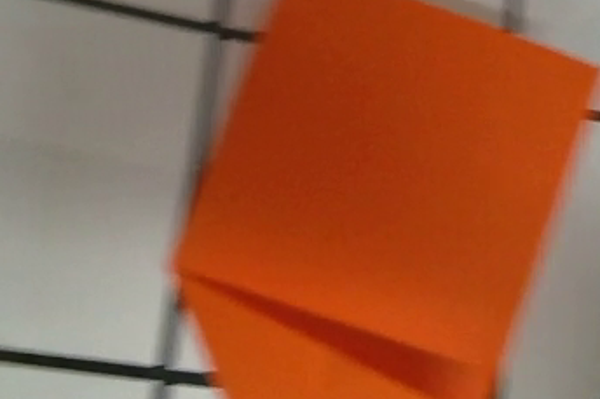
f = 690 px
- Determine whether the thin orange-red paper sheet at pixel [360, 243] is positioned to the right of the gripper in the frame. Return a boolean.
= true
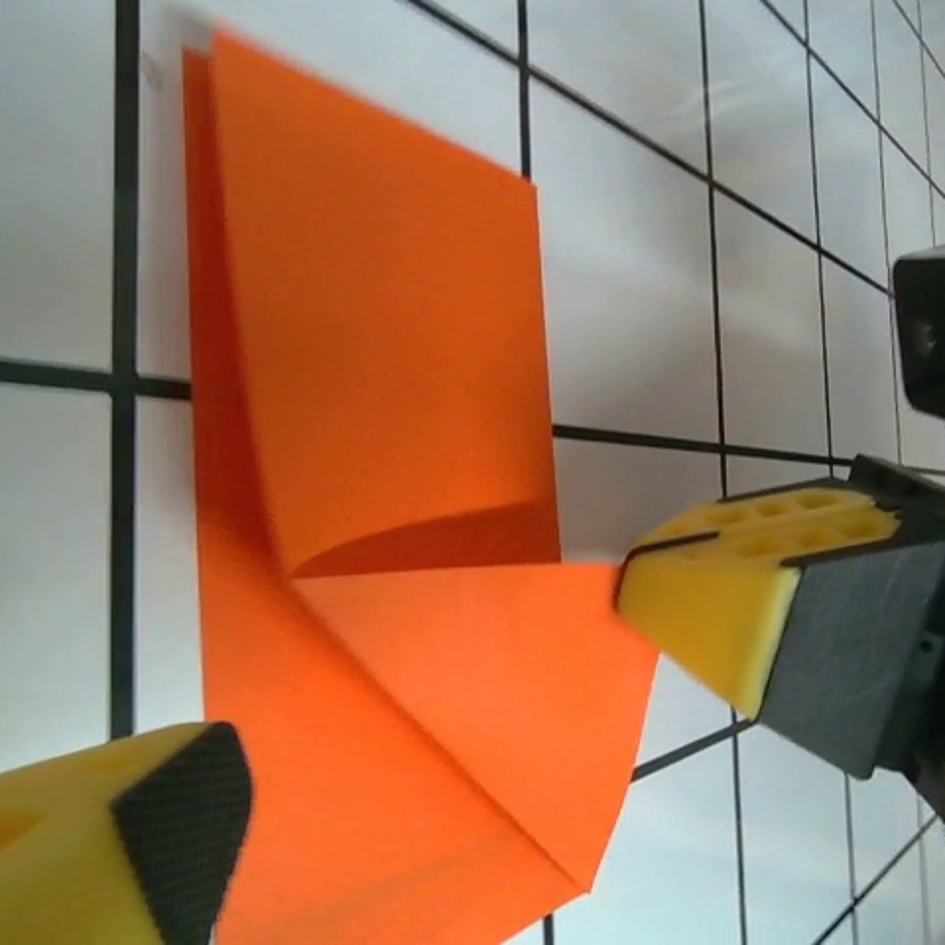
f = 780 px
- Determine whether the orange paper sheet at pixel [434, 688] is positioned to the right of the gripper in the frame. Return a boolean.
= false
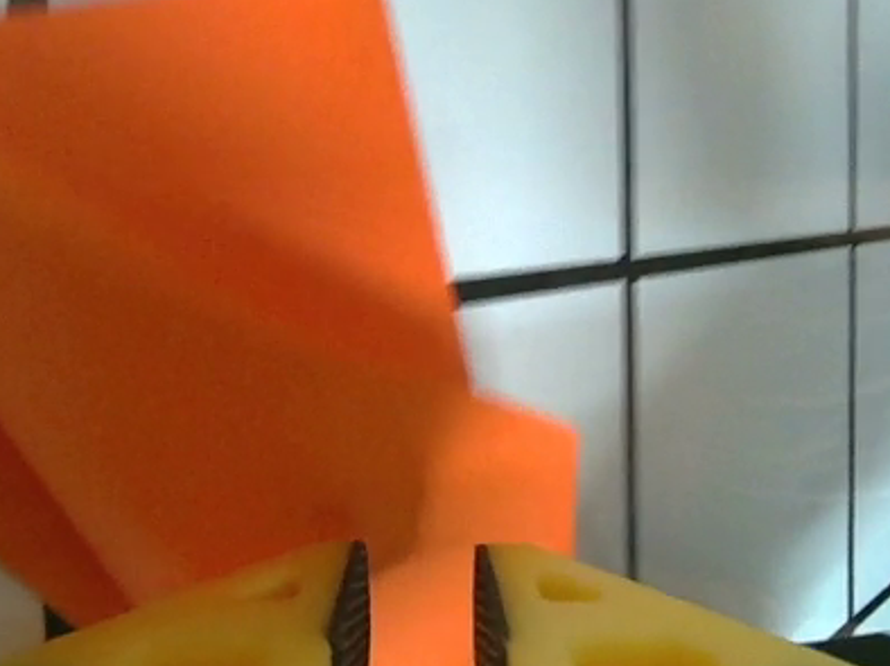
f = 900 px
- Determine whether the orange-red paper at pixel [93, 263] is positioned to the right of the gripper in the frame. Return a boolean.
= false
